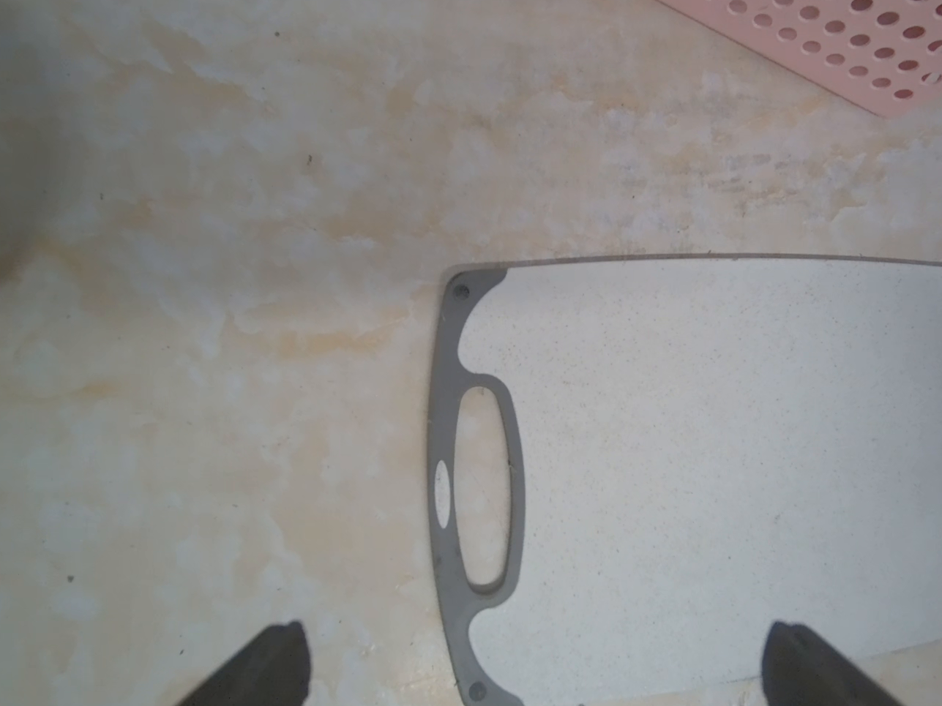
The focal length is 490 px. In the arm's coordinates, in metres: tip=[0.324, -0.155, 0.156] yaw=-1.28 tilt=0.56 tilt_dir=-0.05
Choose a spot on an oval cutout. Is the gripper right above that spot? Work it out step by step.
Oval cutout: at (482, 457)
Going straight down, the gripper lands at: (451, 479)
Gap right in the image ≈ 0.015 m
Gap up in the image ≈ 0.008 m
Image right, in the arm's axes = (cos(yaw), sin(yaw)) = (cos(-1.28), sin(-1.28)) = (0.287, -0.958)
Image up, in the arm's axes = (-sin(yaw), cos(yaw)) = (0.958, 0.287)
Move = gap right * image right + gap up * image up = 0.015 * (0.287, -0.958) + 0.008 * (0.958, 0.287) = (0.012, -0.012) m
Target = tip + move = (0.324, -0.155) + (0.012, -0.012) = (0.336, -0.167) m
Distance to move = sqrt(0.012^2 + (-0.012)^2) = 0.017 m
Lined up (within 0.02 m)? 0.017 < 0.02, so yes
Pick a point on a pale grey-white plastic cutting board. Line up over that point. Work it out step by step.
Pale grey-white plastic cutting board: at (760, 418)
Going straight down, the gripper lands at: (451, 479)
Gap right in the image ≈ 0.163 m
Gap up in the image ≈ 0.023 m
Image right, in the arm's axes = (cos(yaw), sin(yaw)) = (cos(-1.28), sin(-1.28)) = (0.287, -0.958)
Image up, in the arm's axes = (-sin(yaw), cos(yaw)) = (0.958, 0.287)
Move = gap right * image right + gap up * image up = 0.163 * (0.287, -0.958) + 0.023 * (0.958, 0.287) = (0.069, -0.150) m
Target = tip + move = (0.324, -0.155) + (0.069, -0.150) = (0.393, -0.305) m
Distance to move = sqrt(0.069^2 + (-0.150)^2) = 0.165 m
Lined up to begin with (within 0.02 m)? 0.165 >= 0.02, so no
